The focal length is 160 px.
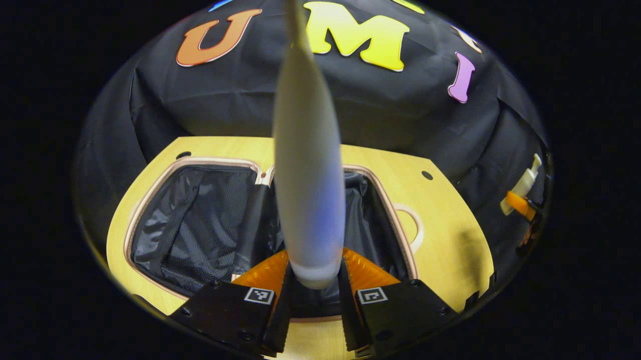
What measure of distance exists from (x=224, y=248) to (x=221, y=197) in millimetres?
104

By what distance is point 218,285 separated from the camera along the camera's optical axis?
54 millimetres

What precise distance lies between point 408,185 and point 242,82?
60.9cm

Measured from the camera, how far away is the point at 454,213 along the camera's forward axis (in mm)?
359

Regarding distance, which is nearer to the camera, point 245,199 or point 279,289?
point 279,289

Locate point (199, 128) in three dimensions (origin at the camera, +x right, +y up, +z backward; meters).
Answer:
(-0.432, 0.217, -0.416)

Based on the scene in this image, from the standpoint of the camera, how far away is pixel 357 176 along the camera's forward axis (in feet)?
1.07

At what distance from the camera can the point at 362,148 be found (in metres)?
0.54

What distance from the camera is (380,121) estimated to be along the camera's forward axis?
18.16 inches

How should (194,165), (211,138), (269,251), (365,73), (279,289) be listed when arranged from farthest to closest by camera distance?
(211,138) → (365,73) → (194,165) → (269,251) → (279,289)

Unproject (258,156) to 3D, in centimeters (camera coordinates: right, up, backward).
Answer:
(-16.9, 8.2, -41.3)

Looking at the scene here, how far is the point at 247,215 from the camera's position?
0.20 m

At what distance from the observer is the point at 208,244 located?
166 millimetres

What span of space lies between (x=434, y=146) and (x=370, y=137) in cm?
32.1

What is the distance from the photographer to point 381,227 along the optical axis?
0.24 m

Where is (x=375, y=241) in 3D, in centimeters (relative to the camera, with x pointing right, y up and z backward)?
(9.5, -11.5, -24.0)

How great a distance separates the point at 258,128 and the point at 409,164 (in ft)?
1.81

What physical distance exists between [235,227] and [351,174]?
0.24 meters

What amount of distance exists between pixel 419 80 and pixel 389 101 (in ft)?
0.51

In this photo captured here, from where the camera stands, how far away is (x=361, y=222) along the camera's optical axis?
0.905ft

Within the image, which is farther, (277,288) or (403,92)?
(403,92)

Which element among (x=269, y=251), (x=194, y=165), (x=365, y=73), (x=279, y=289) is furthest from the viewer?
(x=365, y=73)

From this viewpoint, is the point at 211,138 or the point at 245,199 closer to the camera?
the point at 245,199
